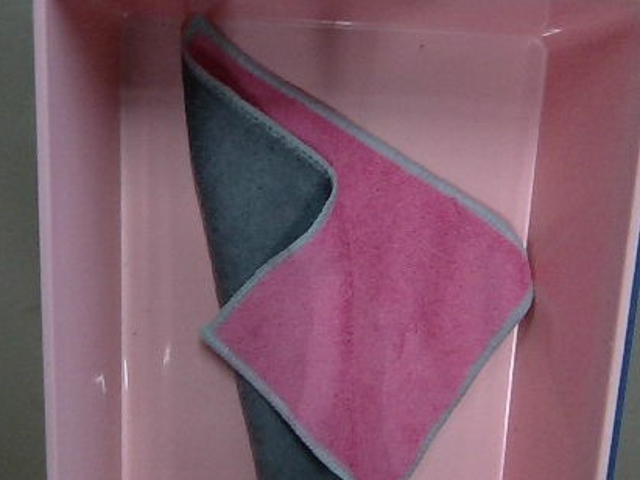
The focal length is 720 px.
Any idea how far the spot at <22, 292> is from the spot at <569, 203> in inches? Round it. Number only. 11
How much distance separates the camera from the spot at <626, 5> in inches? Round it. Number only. 11
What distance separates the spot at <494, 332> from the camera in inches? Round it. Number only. 16
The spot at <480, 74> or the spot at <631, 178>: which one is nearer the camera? spot at <631, 178>
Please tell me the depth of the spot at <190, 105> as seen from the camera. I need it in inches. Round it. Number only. 15
